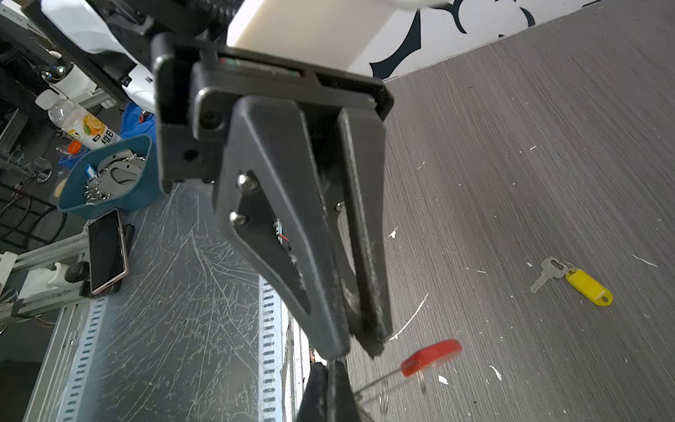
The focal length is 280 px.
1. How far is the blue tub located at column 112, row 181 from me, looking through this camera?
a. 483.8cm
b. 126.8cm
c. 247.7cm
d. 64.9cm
d. 64.9cm
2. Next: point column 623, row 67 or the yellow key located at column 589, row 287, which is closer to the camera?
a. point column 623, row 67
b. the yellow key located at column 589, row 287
b. the yellow key located at column 589, row 287
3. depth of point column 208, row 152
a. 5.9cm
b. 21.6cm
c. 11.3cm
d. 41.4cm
c. 11.3cm
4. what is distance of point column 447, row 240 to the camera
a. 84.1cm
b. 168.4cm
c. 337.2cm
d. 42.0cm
d. 42.0cm
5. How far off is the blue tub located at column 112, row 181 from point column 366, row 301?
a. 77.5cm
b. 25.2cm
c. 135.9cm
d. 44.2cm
a. 77.5cm
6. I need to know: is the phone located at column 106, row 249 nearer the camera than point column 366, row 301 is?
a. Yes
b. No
b. No
